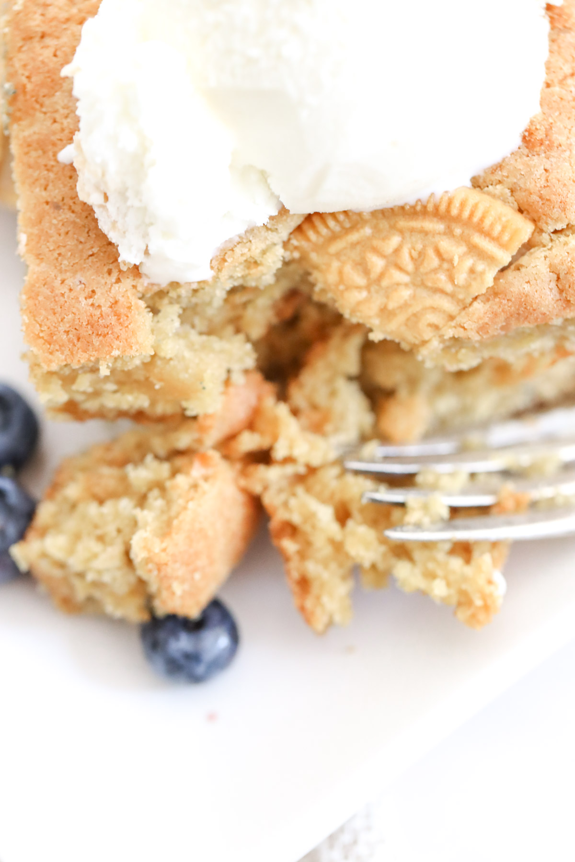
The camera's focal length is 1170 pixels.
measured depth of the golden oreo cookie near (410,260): 178 millimeters.
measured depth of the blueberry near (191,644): 197 millimeters.
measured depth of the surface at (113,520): 199 millimeters.
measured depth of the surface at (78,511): 203 millimeters.
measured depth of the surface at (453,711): 190 millimeters.
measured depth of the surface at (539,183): 178 millimeters.
